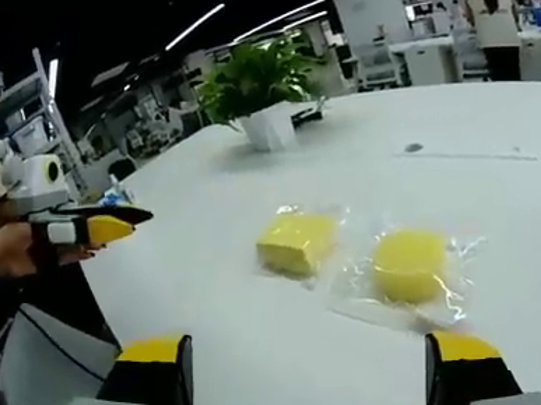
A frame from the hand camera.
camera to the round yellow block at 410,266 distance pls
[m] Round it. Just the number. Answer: 0.27
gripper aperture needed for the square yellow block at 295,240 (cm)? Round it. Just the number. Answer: 10
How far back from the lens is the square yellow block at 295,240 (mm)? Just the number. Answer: 368
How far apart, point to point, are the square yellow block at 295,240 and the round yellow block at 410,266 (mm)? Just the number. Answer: 150
